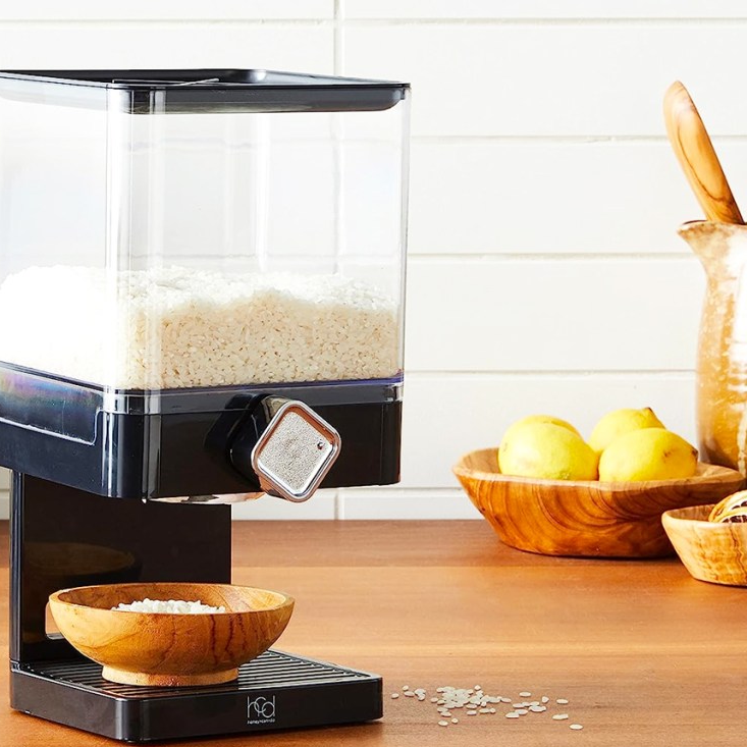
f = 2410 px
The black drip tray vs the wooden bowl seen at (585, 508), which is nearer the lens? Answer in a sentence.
Measured from the camera, the closer of the black drip tray and the wooden bowl seen at (585, 508) is the black drip tray.
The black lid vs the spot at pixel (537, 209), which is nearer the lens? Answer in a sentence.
Measured from the camera, the closer of the black lid and the spot at pixel (537, 209) is the black lid.
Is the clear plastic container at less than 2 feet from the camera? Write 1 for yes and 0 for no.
0
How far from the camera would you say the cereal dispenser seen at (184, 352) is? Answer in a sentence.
Along the camera's viewing axis, the cereal dispenser seen at (184, 352) is 4.2 feet out.
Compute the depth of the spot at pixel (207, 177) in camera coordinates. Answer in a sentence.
In this image, the depth of the spot at pixel (207, 177) is roughly 4.3 feet.
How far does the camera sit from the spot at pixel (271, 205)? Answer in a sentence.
The estimated depth of the spot at pixel (271, 205) from the camera is 4.4 feet.
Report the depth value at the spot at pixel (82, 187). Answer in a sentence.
The image puts the spot at pixel (82, 187) at a depth of 4.3 feet.
